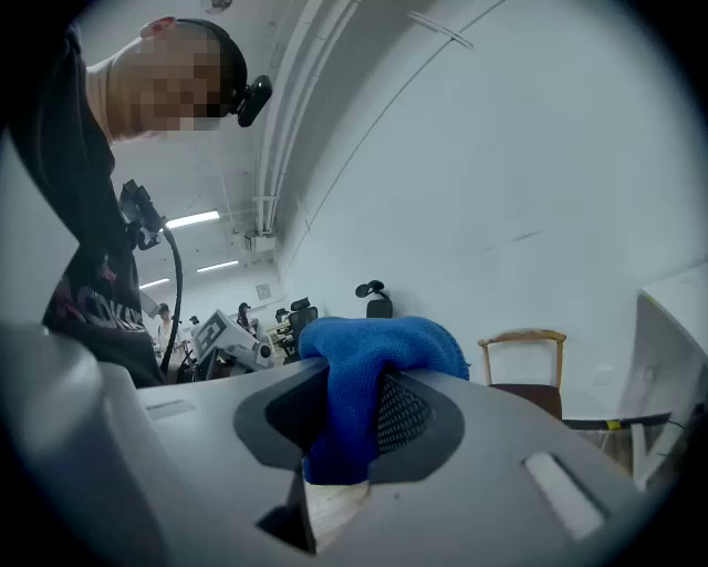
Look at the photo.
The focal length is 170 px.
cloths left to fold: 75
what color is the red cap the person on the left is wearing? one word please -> black
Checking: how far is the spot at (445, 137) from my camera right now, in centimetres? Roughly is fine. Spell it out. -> sixty-five centimetres
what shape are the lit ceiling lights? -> long, thin strips
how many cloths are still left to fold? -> there are 75 cloths left to fold.
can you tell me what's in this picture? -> a fisheye view from a gripper holding a bunched-up blue cloth in a white room, with a person in dark clothes leaning in on the left and a wooden-backed chair by the wall.
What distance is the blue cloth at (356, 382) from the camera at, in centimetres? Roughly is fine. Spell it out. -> eight centimetres
